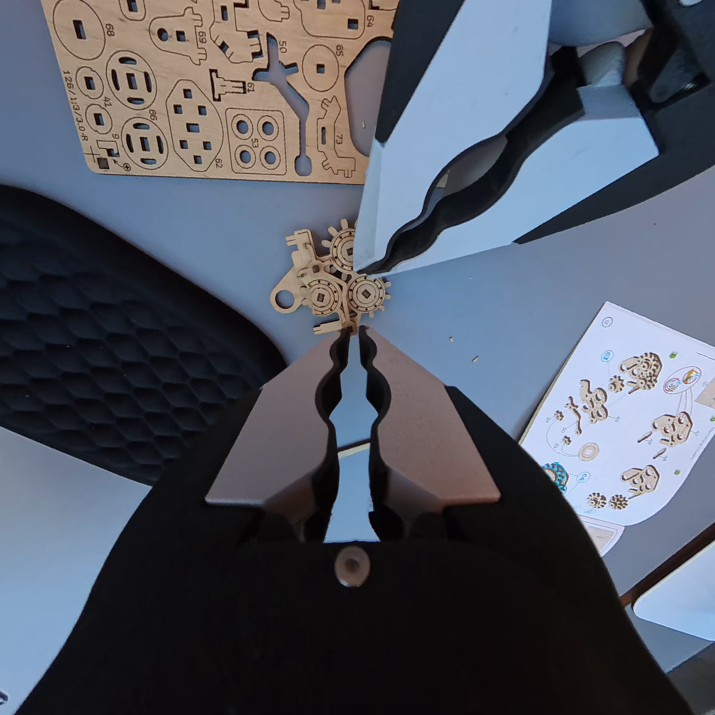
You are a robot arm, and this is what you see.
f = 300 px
Question: What's the 3D distance the wooden model @ (329, 282) to the spot at (27, 469)?
Answer: 235 mm

Question: What's the 3D distance the spot at (488, 16) to the spot at (323, 592)?
Answer: 111 mm

Question: What's the 3D distance the spot at (427, 433) to the spot at (578, 63)?
Answer: 110 mm

Question: What's the 3D distance the spot at (97, 336) to the spot at (319, 31)?
Answer: 169 mm

Question: Would the wooden model @ (329, 282) be more than 200 mm from the camera in this shot?
Answer: nope

Question: Depth estimate for the spot at (488, 16), please.
Answer: 60 mm

Question: Which is closer: the spot at (27, 469), the spot at (427, 433)?
Answer: the spot at (427, 433)

